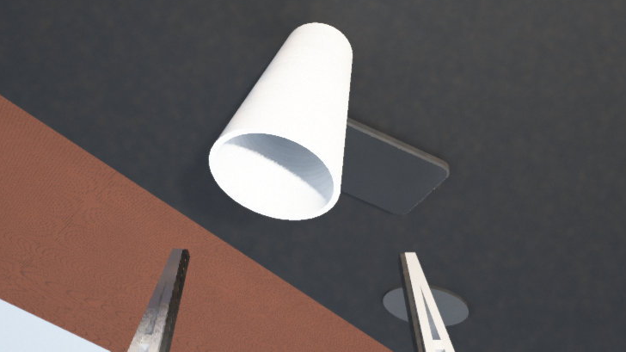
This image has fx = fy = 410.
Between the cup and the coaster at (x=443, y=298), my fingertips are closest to the cup.
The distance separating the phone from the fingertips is 0.217 m.
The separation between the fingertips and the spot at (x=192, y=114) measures 0.248 m.
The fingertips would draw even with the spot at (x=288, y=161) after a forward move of 0.102 m.
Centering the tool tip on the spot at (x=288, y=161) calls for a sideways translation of 0.005 m to the left.
